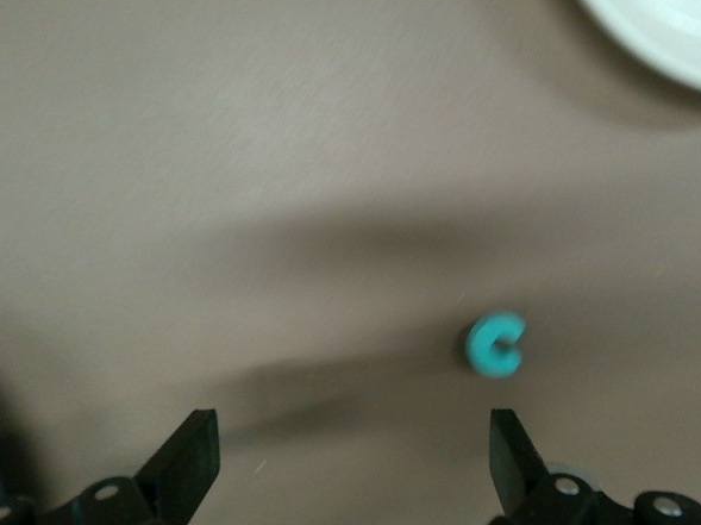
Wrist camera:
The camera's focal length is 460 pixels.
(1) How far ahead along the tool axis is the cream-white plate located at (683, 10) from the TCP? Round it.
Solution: Roughly 4 centimeters.
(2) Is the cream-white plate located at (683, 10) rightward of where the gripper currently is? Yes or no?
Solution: yes
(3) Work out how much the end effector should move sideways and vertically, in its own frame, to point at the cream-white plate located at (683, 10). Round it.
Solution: Right 13 centimeters, then up 15 centimeters.
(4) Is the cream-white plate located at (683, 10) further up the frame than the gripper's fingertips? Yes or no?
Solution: Yes.
